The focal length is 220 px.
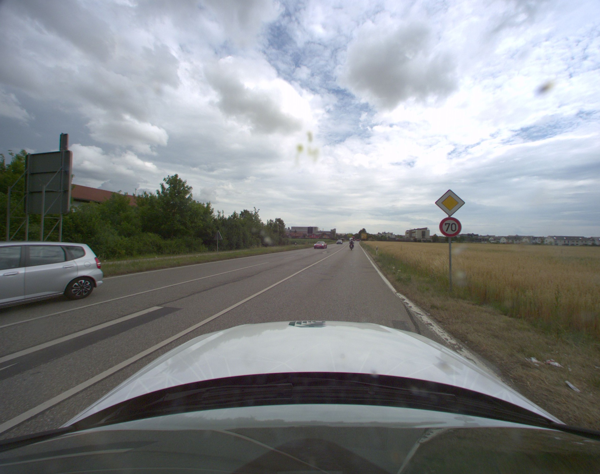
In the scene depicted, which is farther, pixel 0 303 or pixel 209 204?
pixel 209 204

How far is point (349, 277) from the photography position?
29.6 feet

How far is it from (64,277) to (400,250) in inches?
788

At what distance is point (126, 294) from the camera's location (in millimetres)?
6130

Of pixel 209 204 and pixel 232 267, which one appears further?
pixel 209 204

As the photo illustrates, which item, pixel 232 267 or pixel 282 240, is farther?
pixel 282 240

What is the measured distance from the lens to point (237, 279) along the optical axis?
8487mm

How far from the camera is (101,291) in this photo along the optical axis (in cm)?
632

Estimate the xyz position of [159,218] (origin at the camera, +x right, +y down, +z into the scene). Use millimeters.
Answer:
(-14693, -1764, 22847)

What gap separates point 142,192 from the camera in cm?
2525

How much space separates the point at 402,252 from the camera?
16995 millimetres

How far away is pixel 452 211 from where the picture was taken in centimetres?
667

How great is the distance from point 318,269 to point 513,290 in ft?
23.9

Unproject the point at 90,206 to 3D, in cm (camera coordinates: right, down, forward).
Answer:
(-1492, -201, 1565)

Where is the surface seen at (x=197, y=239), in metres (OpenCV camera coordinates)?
(-11.60, 0.46, 24.37)

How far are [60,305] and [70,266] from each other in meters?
0.93

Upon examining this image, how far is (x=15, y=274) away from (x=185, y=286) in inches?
137

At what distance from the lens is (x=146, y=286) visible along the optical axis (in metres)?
7.15

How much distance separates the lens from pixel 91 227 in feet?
49.0

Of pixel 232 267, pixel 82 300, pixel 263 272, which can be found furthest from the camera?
pixel 232 267

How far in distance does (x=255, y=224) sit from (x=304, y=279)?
3379 centimetres

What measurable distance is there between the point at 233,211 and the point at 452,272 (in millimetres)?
33991

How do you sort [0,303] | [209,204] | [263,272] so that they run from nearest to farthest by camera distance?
[0,303] < [263,272] < [209,204]
